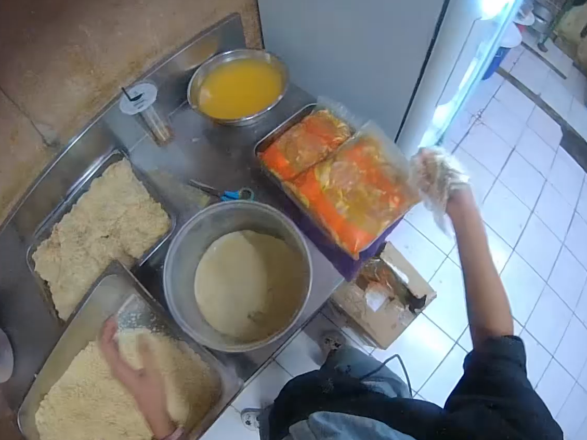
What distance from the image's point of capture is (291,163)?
2.073 feet

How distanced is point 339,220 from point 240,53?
44.2 cm

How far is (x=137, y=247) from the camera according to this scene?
1.846 ft

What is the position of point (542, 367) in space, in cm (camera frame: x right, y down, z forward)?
(129.6, 78.4, 116.4)

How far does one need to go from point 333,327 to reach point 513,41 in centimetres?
201.0

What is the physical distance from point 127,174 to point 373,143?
1.713 feet

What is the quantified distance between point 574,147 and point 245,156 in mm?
2325

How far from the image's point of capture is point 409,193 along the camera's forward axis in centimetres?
55.1

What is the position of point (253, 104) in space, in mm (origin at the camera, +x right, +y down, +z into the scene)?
(-108, -306, 809)

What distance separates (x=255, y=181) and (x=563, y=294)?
1753 mm

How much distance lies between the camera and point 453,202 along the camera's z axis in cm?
42.5

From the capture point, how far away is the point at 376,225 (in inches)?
21.62

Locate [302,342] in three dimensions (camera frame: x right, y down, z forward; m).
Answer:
(0.033, 0.519, 1.292)

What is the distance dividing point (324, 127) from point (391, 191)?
20.5 centimetres

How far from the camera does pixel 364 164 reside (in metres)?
0.571

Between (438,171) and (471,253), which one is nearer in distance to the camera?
(471,253)

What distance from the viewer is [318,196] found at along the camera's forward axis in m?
0.564

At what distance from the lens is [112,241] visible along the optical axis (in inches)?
23.45

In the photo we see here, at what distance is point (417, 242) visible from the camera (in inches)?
54.87
